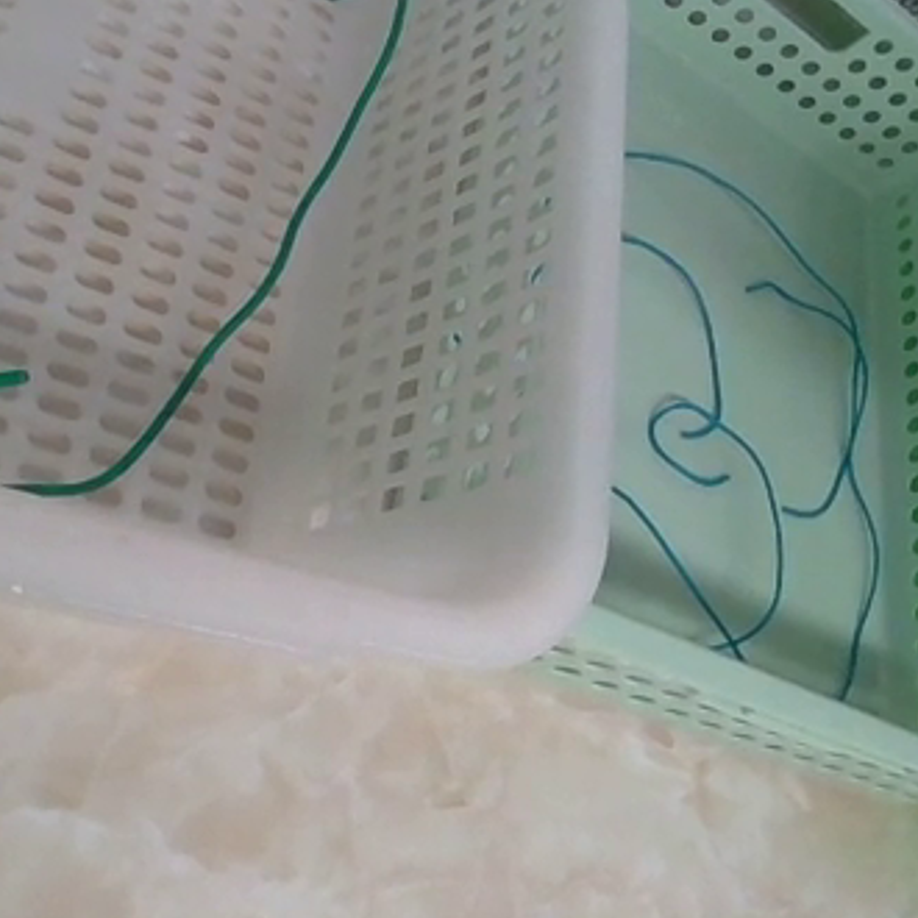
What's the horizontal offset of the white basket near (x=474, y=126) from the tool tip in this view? Something like 1.4 centimeters left.
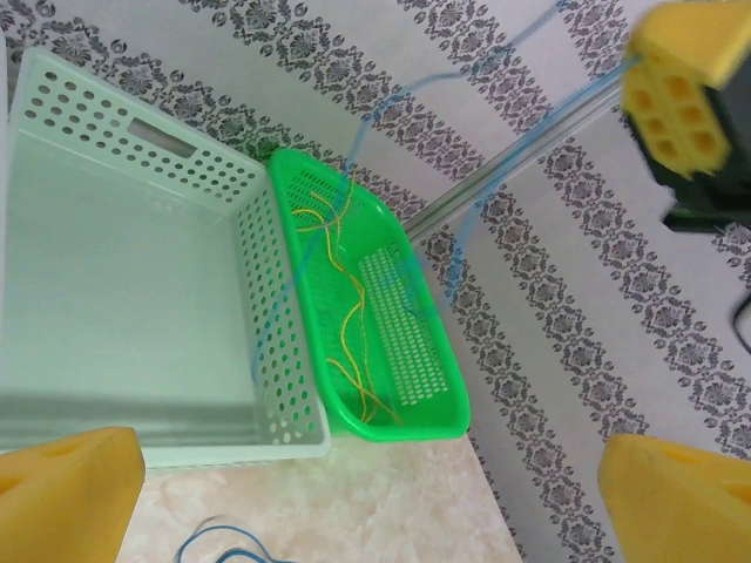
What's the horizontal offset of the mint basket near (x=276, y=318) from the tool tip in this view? Something like 9.6 centimeters left.
